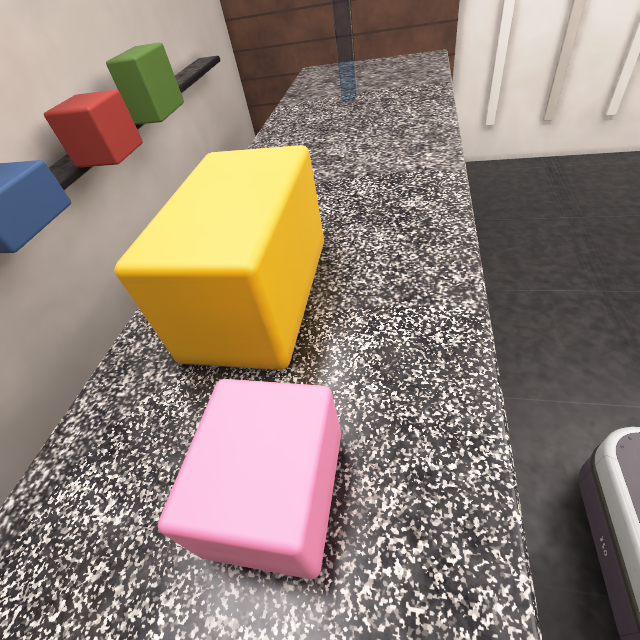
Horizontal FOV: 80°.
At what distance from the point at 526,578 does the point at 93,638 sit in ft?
1.530

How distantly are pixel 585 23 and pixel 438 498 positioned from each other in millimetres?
2780

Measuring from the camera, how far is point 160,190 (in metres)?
1.769

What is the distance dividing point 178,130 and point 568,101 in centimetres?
232.0

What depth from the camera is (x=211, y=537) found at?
0.358 m

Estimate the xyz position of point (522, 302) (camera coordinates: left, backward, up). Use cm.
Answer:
(-93.2, -176.3, 8.1)

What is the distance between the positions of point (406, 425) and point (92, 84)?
5.287 feet

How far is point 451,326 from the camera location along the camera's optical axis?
638 mm

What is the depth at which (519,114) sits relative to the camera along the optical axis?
97.04 inches

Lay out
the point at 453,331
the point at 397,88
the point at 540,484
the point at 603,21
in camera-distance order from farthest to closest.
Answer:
the point at 603,21 > the point at 397,88 > the point at 540,484 > the point at 453,331

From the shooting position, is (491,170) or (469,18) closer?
(469,18)

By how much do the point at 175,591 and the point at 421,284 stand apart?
58.8 cm

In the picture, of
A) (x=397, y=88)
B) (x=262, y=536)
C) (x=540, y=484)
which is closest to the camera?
(x=262, y=536)

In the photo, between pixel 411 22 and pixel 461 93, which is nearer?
pixel 411 22

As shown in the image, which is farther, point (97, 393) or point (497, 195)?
point (497, 195)

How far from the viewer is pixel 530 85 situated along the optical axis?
2341 millimetres

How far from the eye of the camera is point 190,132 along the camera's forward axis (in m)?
1.992

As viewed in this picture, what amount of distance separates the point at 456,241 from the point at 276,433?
57.2 centimetres

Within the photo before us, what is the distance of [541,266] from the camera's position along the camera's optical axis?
6.249 feet

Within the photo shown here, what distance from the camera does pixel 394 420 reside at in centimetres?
53.8

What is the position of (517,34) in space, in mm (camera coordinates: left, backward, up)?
(-1121, -2176, 1621)

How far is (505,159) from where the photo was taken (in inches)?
105.41

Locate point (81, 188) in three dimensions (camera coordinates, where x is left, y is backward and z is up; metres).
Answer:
(0.839, -1.348, 0.463)
